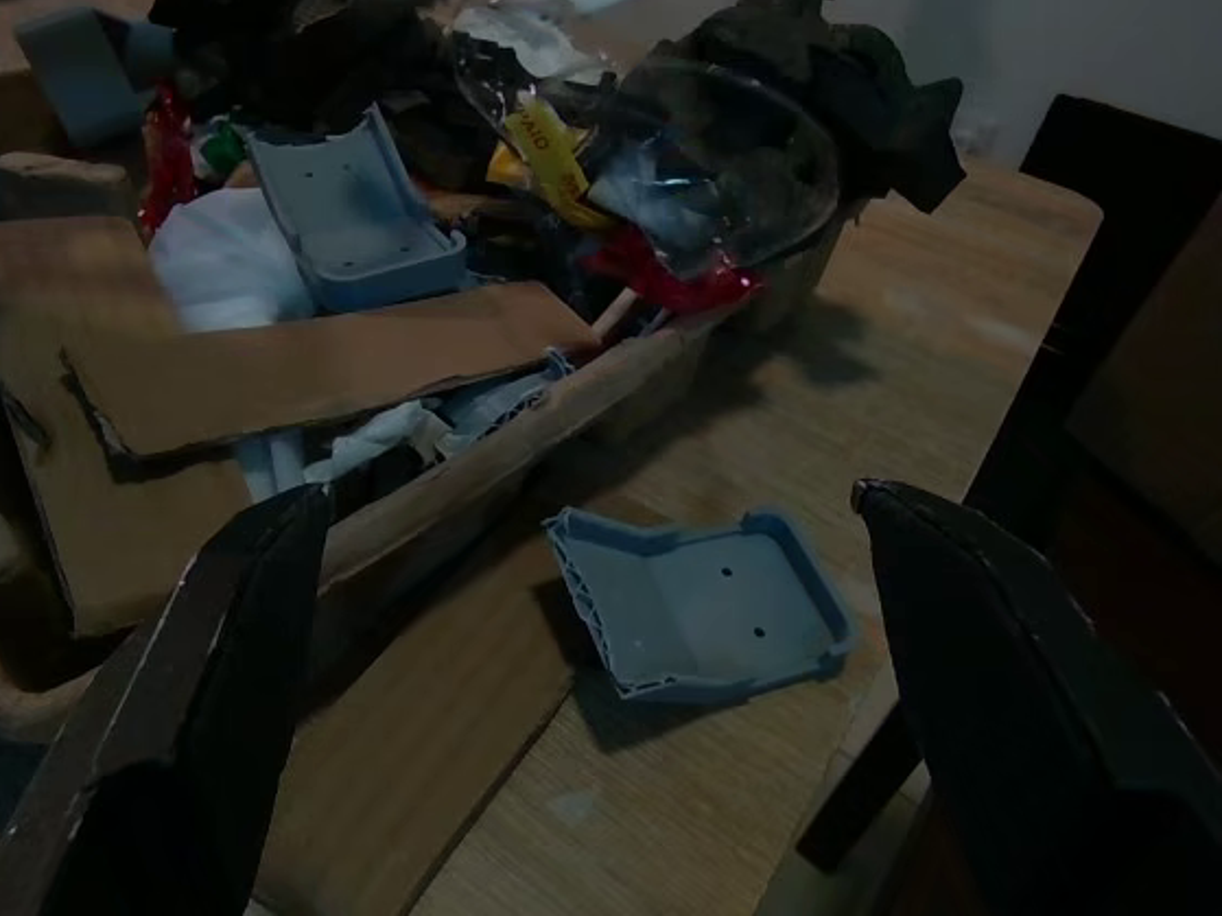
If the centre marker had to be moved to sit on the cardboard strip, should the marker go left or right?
left
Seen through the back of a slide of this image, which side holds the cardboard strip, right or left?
right
